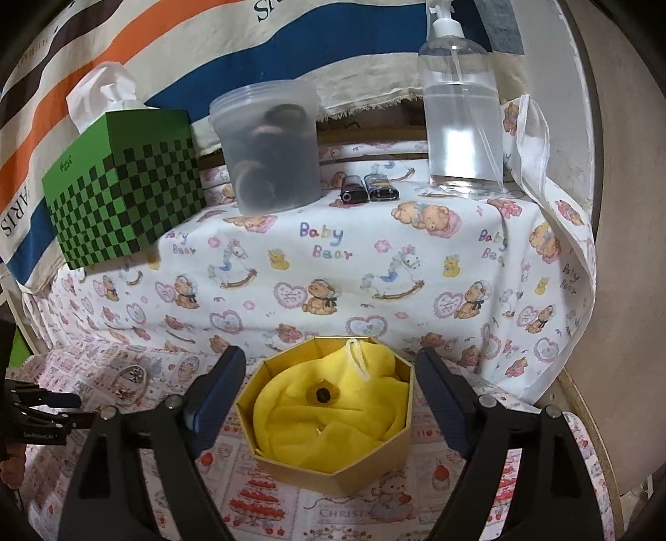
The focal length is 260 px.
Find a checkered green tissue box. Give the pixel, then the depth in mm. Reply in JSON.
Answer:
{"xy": [124, 195], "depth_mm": 152}

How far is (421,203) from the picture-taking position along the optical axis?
16.6cm

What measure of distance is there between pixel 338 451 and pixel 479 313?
6.54 inches

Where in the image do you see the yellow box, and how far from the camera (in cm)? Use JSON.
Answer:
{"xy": [333, 465], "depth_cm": 11.5}

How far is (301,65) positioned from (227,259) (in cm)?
20.1

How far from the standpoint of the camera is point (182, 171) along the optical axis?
232 millimetres

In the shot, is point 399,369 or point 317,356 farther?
point 317,356

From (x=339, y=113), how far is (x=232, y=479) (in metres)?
0.32

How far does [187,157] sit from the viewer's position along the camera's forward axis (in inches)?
9.32

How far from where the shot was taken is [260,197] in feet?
0.63

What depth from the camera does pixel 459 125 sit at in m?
0.17

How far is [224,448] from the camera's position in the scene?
15.8 centimetres

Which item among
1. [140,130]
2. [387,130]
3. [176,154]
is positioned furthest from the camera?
[387,130]

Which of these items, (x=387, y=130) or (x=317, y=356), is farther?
(x=387, y=130)

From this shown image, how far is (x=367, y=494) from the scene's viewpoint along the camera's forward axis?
119mm

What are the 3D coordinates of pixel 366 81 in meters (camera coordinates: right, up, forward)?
(0.032, 0.179, 0.177)

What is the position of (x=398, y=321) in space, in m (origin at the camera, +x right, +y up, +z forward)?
(0.056, -0.034, 0.208)

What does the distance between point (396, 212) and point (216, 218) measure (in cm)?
14.7

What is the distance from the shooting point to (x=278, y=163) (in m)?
0.18
